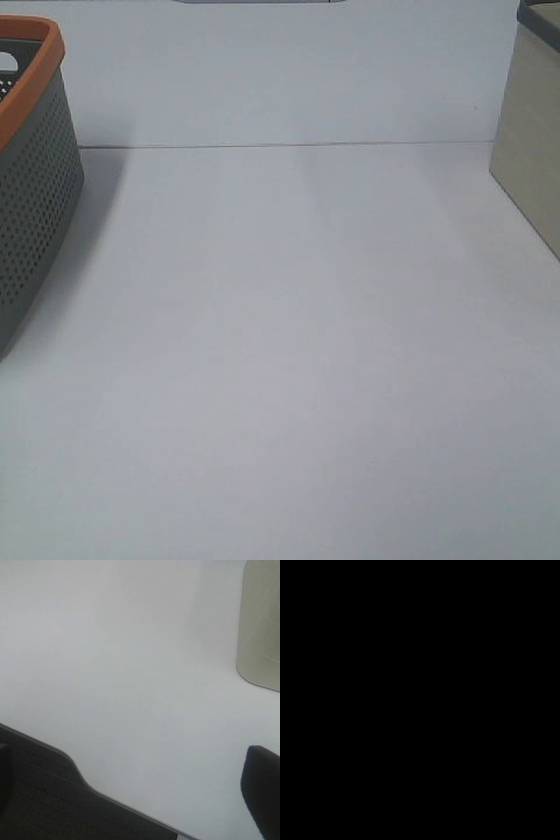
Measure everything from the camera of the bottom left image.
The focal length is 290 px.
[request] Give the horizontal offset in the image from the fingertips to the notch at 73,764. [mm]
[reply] Best guess: 60 mm to the left.
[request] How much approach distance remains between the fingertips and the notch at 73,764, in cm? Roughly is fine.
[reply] Looks like 19 cm.
